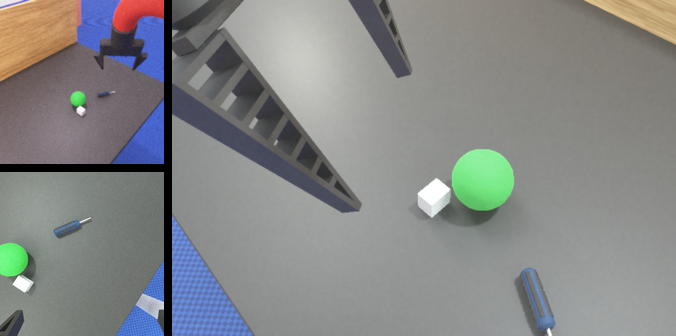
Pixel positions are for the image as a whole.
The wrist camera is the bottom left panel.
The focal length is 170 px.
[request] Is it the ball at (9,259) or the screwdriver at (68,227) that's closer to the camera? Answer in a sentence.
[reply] The ball is the nearer one.
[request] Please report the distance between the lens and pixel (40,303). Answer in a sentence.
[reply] I'd estimate 40.7 centimeters.
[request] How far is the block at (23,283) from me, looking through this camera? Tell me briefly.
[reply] Roughly 38.3 centimeters from the viewpoint.
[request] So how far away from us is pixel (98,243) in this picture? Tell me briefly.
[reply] 42.0 centimeters from the camera.
